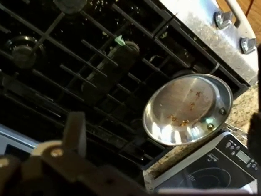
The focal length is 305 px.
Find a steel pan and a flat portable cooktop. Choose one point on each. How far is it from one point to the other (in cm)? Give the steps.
Steel pan: pixel (187, 105), depth ≈ 93.7 cm
Flat portable cooktop: pixel (209, 176), depth ≈ 113.7 cm
Gap across the image ≈ 29.9 cm
Depth gap = 113.7 - 93.7 = 20.0 cm
Straight-line distance = √(gap across the image² + depth gap²) = √(29.9² + 20.0²) = 36.0 cm
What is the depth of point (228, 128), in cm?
104.7
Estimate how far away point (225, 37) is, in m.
0.833
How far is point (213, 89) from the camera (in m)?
0.896
